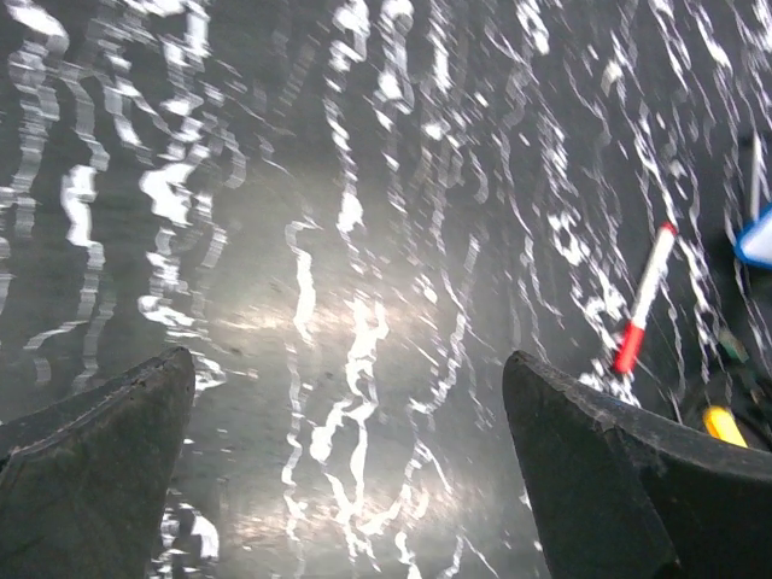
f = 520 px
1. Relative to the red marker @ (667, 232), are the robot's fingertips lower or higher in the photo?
The robot's fingertips are lower in the photo.
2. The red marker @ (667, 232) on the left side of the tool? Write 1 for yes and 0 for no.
0
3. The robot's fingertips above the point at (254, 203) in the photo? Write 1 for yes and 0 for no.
0.
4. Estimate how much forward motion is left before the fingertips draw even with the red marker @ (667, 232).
0.249 m more.
